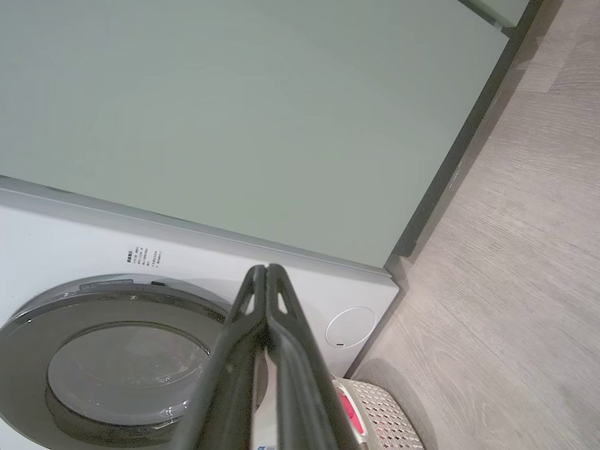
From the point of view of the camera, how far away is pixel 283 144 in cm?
47.2

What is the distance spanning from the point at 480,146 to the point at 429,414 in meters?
0.51

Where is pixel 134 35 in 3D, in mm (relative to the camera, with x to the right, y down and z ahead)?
(-200, -231, 364)

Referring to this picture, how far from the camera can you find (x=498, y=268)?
1.732 feet

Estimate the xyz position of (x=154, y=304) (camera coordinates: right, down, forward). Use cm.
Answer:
(-23.0, 12.6, 45.6)

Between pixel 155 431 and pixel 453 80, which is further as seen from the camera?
pixel 155 431

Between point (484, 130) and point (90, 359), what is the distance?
873 millimetres

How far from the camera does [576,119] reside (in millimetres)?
488

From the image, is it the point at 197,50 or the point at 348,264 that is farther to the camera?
the point at 348,264

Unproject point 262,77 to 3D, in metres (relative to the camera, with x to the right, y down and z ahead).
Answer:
(-0.051, -0.201, 0.430)

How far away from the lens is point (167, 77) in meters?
0.39

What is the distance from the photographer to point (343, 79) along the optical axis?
0.47m

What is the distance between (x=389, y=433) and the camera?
506 mm

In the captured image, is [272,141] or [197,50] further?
[272,141]

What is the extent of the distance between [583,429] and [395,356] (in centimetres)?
32.6

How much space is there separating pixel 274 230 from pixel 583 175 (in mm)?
449

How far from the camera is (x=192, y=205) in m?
0.46

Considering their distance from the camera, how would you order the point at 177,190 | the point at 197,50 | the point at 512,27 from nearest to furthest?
the point at 197,50, the point at 177,190, the point at 512,27

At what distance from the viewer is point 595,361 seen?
38.0 cm

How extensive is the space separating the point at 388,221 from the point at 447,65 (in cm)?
26.0

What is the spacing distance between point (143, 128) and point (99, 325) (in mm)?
326

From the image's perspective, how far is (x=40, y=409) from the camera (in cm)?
48.8

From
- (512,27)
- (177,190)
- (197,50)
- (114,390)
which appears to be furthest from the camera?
(114,390)
